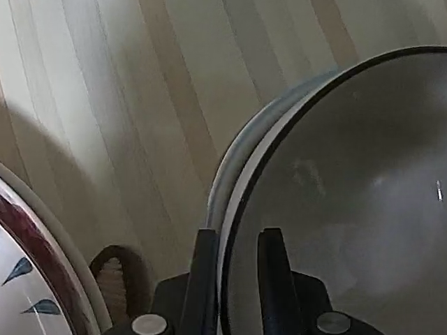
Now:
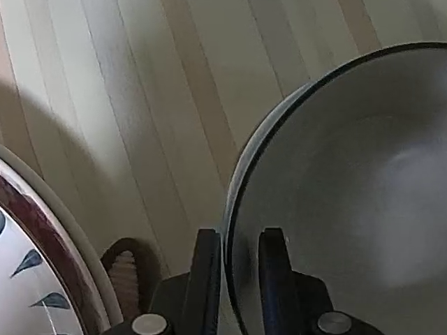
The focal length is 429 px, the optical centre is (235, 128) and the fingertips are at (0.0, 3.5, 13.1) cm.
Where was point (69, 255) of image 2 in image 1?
[58, 262]
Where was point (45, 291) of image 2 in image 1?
[35, 298]
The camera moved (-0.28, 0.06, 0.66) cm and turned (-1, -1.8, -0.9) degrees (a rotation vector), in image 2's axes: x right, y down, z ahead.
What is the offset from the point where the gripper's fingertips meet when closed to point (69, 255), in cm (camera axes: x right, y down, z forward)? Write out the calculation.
Same point in image 1: (58, 262)
Lens distortion: too large to triangulate
Depth ≈ 15.0 cm
Right of the camera ≈ -6.3 cm
Down from the camera ≈ 4.8 cm
From the fingertips = (right, down, depth) - fingertips = (-6.3, 4.8, 15.0) - (0.0, 3.5, 13.1) = (-6.3, 1.3, 1.9) cm
Would the fingertips close on that exact spot? no
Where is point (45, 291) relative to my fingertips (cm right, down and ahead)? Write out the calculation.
Same point in image 1: (35, 298)
Lens distortion: too large to triangulate
Depth ≈ 15.8 cm
Right of the camera ≈ -8.0 cm
Down from the camera ≈ 6.8 cm
From the fingertips = (right, down, depth) - fingertips = (-8.0, 6.8, 15.8) - (0.0, 3.5, 13.1) = (-8.0, 3.3, 2.7) cm
Would the fingertips close on that exact spot? no
